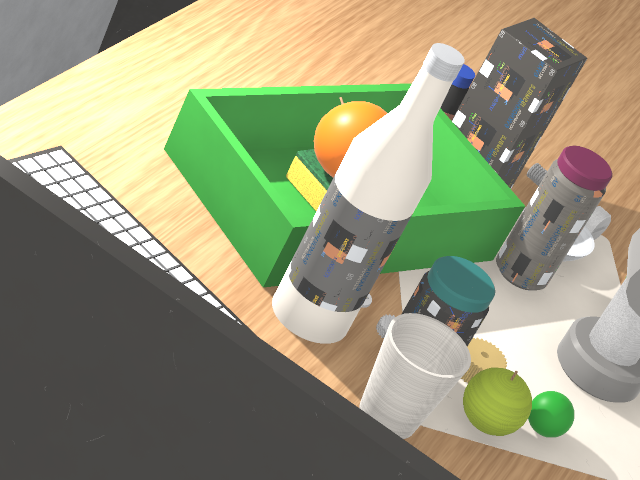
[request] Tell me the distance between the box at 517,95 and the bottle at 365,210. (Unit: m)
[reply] 0.36 meters
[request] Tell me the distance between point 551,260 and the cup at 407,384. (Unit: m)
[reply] 0.34 meters
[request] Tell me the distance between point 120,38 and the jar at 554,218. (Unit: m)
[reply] 1.76 meters
